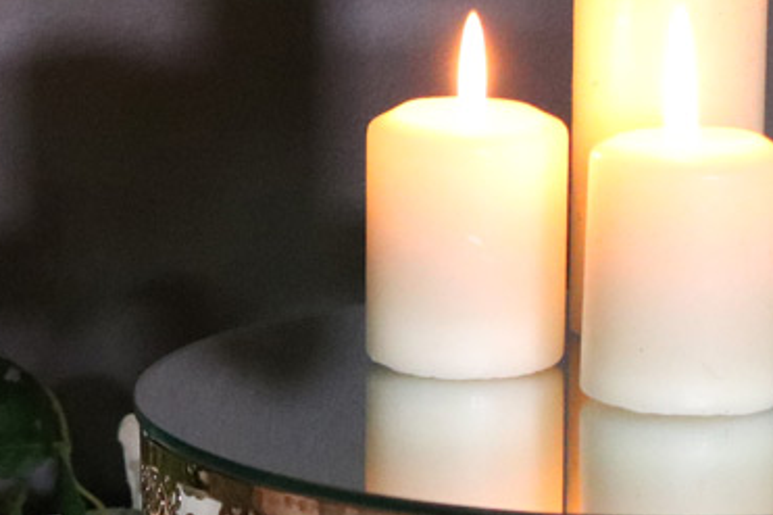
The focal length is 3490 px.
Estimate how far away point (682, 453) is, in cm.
96.9
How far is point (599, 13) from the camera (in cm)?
107.5
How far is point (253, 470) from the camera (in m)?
0.945
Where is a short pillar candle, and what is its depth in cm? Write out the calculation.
Location: (690, 259)
Edges: (682, 9), (686, 409)
Apparent size = √((686 - 682)² + (409 - 9)²) = 400 px
Actual size ≈ 11.4 cm
Distance = focal length · actual size / apparent size = 3490 · 11.4 / 400 = 99.5 cm
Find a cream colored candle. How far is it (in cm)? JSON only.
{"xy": [638, 9], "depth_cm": 106.5}
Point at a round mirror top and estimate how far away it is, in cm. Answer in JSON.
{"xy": [661, 470], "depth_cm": 95.4}
